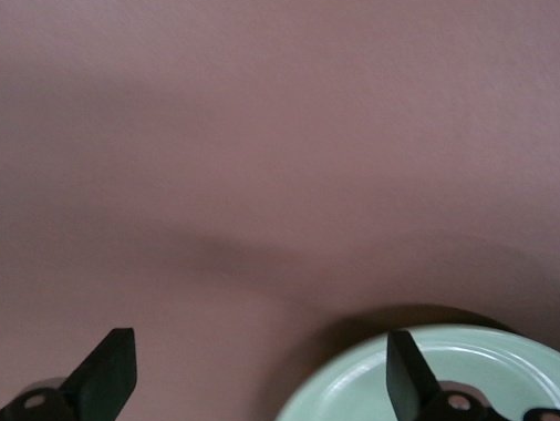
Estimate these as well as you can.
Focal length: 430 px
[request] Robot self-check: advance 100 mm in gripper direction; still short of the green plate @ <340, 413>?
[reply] no
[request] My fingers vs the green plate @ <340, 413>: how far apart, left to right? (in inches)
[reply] 1.6 in to the right
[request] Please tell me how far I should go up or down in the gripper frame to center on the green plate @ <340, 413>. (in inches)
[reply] 2.8 in down
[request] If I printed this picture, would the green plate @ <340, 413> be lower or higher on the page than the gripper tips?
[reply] lower
